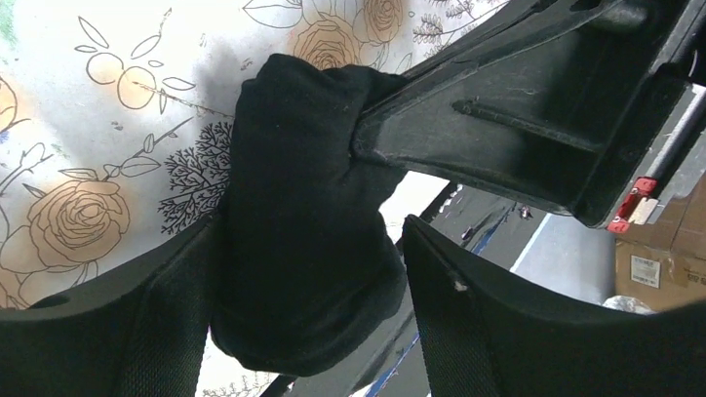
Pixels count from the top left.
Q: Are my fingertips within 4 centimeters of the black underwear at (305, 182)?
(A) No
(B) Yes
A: (B) Yes
